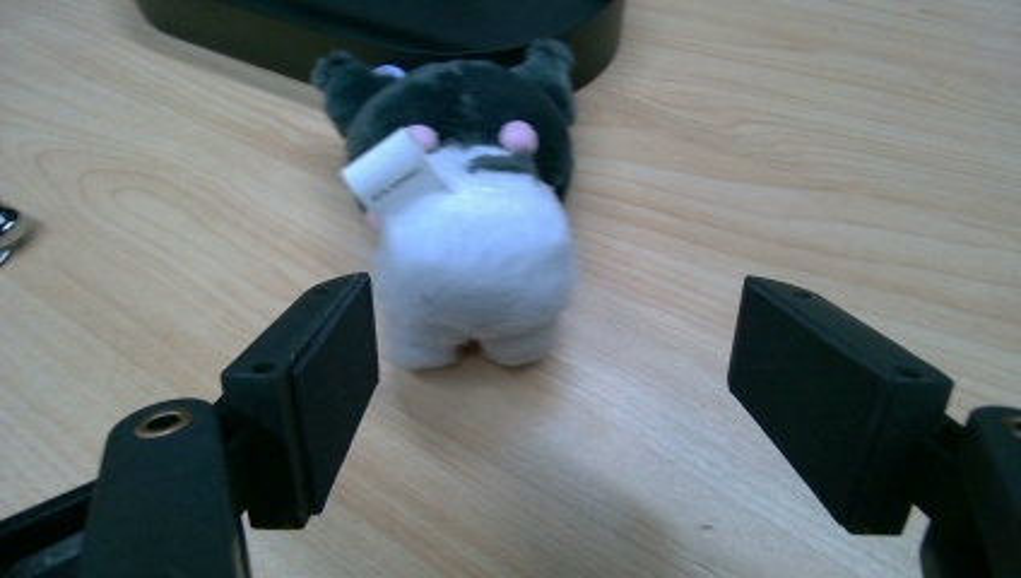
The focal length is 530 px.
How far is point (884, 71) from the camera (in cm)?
23.6
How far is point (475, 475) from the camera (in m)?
0.133
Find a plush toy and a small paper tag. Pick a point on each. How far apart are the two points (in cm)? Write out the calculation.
Plush toy: pixel (473, 263), depth ≈ 11.6 cm
Small paper tag: pixel (391, 174), depth ≈ 11.3 cm
Gap across the image ≈ 2.6 cm
Depth gap = 11.6 − 11.3 = 0.3 cm
Total distance = √(gap across the image² + depth gap²) = √(2.6² + 0.3²) = 2.6 cm
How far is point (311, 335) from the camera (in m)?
0.075
